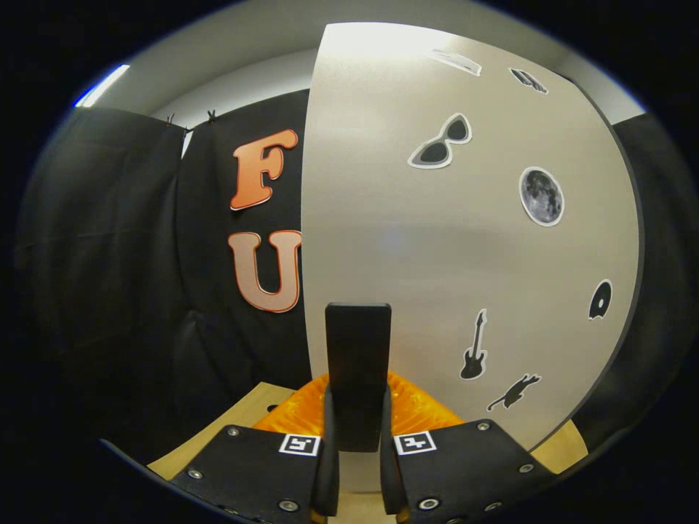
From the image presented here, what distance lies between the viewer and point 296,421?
0.079 metres

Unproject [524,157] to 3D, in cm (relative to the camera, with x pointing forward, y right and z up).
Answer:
(13.2, 14.3, 9.9)

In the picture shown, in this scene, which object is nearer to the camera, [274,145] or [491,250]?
[491,250]

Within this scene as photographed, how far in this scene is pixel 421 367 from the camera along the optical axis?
0.174 m

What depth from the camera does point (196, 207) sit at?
1.863ft

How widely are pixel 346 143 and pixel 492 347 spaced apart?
0.227 m

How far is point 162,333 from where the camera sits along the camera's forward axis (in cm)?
60.4

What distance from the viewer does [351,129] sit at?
6.40 inches

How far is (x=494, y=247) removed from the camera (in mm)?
150

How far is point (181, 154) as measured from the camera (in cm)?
55.9

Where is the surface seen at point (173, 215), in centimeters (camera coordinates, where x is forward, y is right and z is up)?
(56.5, -55.1, 16.8)

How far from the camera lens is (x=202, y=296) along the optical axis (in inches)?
22.85

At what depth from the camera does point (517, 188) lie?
0.139m

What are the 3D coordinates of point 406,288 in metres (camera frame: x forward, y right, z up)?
(0.170, 0.043, -0.023)

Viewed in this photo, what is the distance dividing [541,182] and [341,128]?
17.4 centimetres

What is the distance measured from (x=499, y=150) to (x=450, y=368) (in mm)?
212

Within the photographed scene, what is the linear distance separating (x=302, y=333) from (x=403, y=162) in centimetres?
55.4

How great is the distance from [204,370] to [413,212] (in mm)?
884

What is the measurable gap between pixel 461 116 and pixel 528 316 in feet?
0.646

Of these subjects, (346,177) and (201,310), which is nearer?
(346,177)
